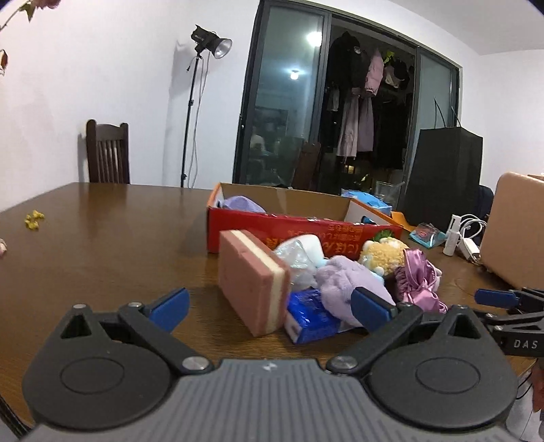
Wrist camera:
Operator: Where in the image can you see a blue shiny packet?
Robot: (311, 316)
